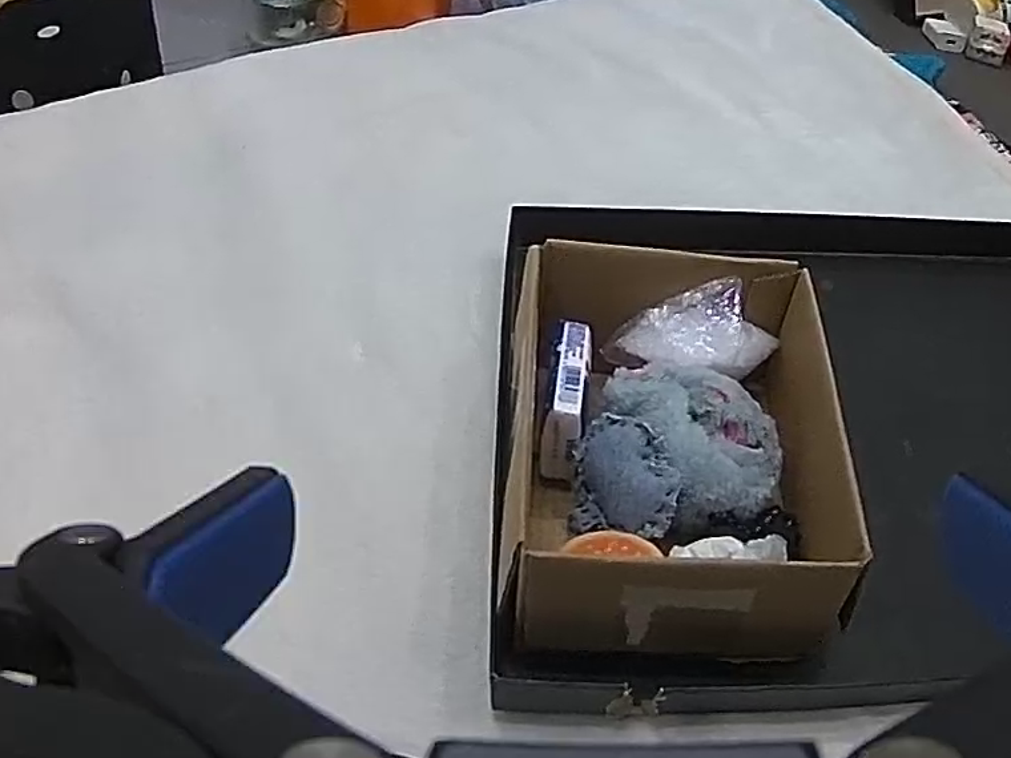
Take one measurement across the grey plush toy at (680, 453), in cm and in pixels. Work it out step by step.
Physical span ~ 9.5 cm
Endpoints: (576, 445), (780, 462)
Apparent span = sqrt((780 - 576)**2 + (462 - 445)**2) = 205 px
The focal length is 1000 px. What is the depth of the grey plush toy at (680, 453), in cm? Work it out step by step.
Distance = focal length * physical span / apparent span = 1000 * 9.5 / 205 = 46.3 cm
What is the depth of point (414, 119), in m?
0.730
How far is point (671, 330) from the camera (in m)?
0.482
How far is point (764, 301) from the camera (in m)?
0.505
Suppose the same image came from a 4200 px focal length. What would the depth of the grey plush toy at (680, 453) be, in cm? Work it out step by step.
Distance = focal length * physical span / apparent span = 4200 * 9.5 / 205 = 194.6 cm
